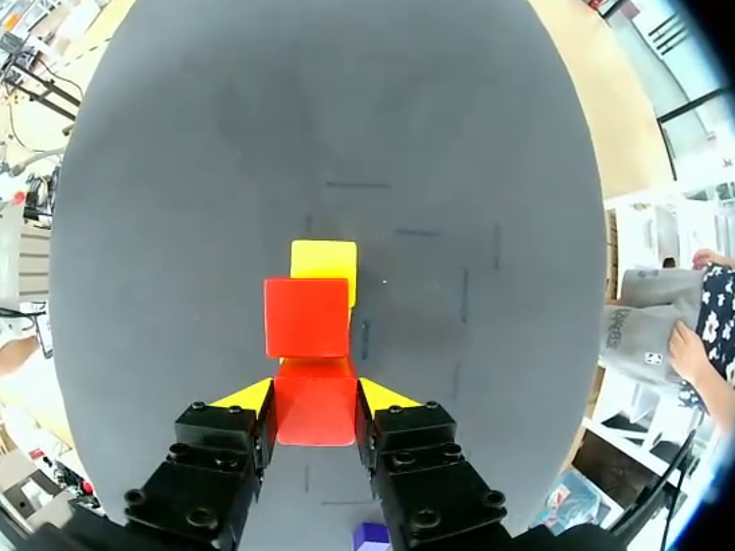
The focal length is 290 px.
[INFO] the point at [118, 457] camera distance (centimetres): 18.8
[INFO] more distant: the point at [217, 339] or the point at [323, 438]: point at [217, 339]
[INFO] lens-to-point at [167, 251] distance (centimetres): 19.9
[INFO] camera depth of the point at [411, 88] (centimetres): 22.3
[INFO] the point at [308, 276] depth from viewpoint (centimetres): 12.8
